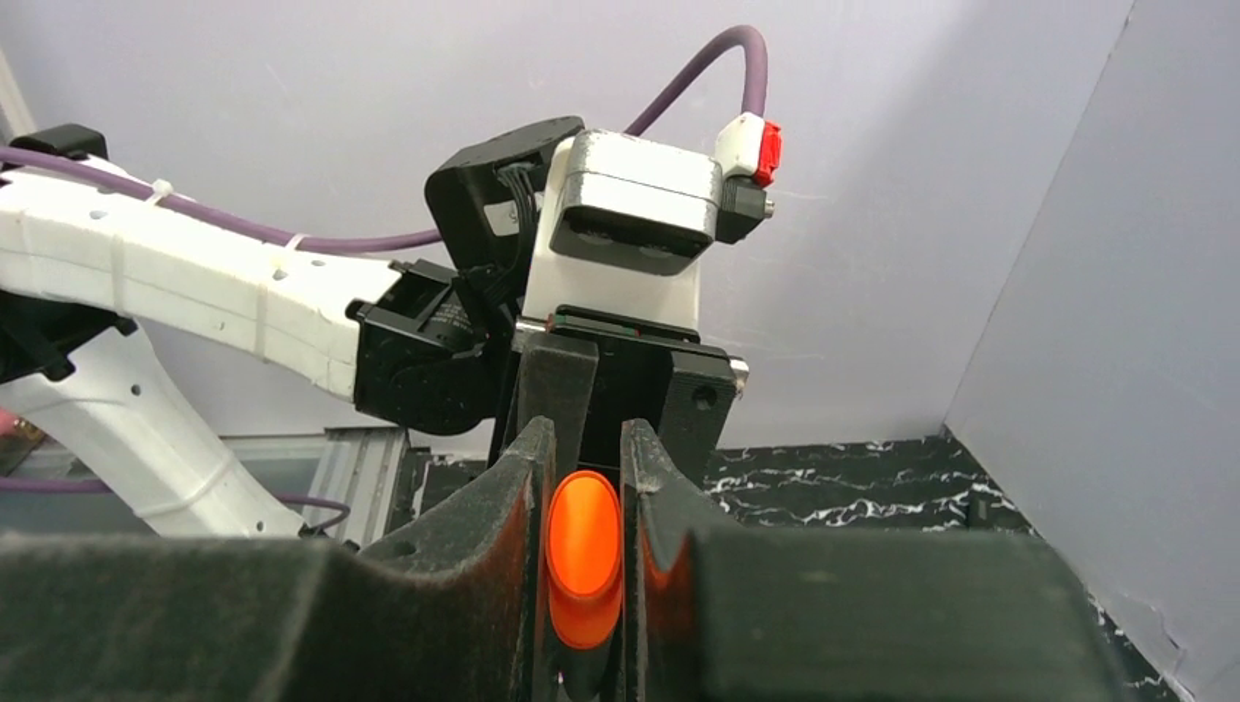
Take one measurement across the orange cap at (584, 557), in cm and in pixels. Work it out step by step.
Physical span ≈ 3.1 cm
Endpoints: (584, 471), (584, 648)
Apparent span = 648 − 471 = 177 px
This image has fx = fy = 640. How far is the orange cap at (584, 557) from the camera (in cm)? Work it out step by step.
Depth = focal length × physical span / apparent span = 640 × 3.1 / 177 = 11.2 cm
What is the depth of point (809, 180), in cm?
67.9
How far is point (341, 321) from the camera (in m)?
0.275
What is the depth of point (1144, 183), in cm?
61.2
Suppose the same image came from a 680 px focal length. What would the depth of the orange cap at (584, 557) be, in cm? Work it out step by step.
Depth = focal length × physical span / apparent span = 680 × 3.1 / 177 = 11.9 cm
